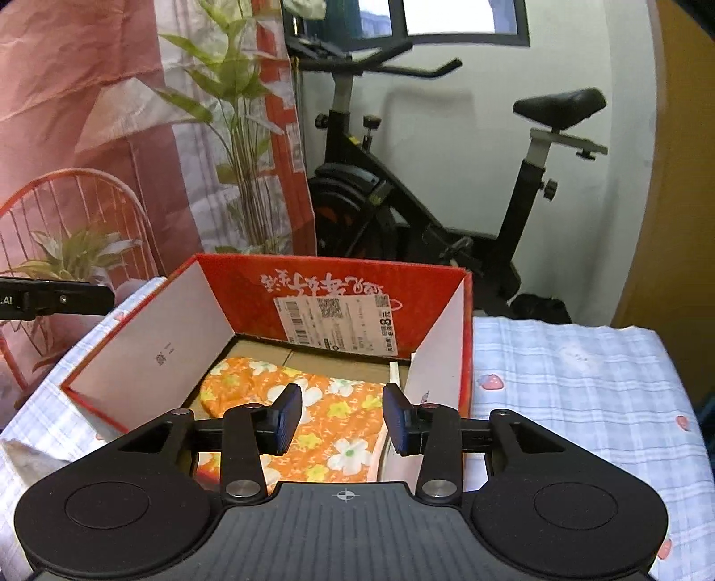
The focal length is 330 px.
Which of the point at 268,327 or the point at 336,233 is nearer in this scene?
the point at 268,327

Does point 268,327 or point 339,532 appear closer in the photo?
point 339,532

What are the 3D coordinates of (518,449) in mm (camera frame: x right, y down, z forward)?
(41, 32, 66)

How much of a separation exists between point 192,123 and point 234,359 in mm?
586

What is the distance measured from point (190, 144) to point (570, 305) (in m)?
1.32

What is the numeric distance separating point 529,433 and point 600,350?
1.313 feet

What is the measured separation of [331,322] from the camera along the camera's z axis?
1.176 feet

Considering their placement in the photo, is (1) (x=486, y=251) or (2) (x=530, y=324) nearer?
(2) (x=530, y=324)

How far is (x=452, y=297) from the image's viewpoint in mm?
290

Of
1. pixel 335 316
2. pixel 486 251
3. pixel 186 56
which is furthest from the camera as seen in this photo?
pixel 486 251

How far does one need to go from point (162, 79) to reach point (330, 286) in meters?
0.62

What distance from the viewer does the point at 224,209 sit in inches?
30.33

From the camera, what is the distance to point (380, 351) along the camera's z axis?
36.0 centimetres

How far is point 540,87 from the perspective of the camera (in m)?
0.73

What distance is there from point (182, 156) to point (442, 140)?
0.85 metres

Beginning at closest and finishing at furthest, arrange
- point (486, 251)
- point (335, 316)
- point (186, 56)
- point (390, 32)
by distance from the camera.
point (335, 316) → point (186, 56) → point (486, 251) → point (390, 32)

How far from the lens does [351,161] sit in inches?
38.15

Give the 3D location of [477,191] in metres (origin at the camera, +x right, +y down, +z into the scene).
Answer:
(0.475, -0.425, 1.052)

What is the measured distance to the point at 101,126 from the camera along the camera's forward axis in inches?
17.39

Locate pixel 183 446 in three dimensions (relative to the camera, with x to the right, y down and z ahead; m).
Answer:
(-0.039, 0.033, 0.072)

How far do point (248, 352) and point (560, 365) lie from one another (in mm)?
389

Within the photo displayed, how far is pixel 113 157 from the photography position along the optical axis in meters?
0.49

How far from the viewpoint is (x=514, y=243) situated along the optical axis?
2.660 ft
